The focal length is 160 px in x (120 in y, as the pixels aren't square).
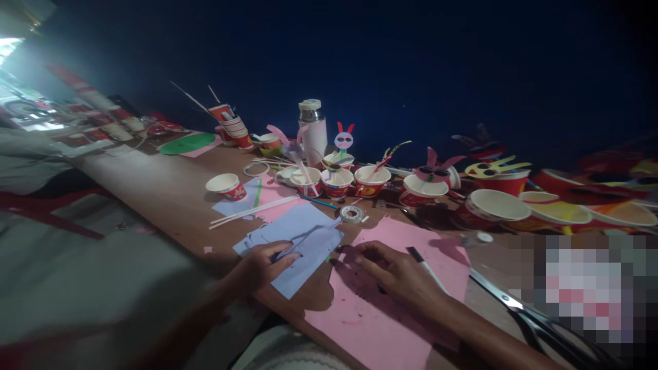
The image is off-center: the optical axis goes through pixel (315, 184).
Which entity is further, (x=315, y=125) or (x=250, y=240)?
(x=315, y=125)

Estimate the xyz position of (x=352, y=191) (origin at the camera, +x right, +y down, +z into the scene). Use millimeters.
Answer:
(95, 24, 415)

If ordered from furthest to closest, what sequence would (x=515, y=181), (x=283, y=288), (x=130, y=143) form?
(x=130, y=143) > (x=515, y=181) > (x=283, y=288)

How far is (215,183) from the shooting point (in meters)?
0.383

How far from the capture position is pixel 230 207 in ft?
1.377

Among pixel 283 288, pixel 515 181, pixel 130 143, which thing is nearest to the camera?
pixel 283 288

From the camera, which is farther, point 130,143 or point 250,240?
point 130,143

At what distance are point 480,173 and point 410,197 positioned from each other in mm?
149

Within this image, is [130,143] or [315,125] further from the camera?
[130,143]

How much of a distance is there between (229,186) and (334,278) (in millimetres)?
328

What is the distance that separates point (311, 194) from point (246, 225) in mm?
177

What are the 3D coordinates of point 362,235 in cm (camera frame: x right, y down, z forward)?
(9.6, 13.7, 32.7)

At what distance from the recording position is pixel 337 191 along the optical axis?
0.365 m

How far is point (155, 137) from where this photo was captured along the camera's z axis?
86.5 centimetres

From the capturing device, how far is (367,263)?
0.751 feet

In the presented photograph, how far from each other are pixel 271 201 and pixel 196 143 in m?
0.653

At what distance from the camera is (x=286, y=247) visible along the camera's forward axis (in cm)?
26.2

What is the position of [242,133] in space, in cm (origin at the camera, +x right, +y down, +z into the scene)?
(-27.5, -25.7, 60.4)

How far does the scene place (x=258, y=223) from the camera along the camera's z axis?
1.222ft

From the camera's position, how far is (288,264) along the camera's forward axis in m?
0.247

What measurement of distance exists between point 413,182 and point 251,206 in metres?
0.381

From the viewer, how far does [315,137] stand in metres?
0.402

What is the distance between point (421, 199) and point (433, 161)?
0.113 m
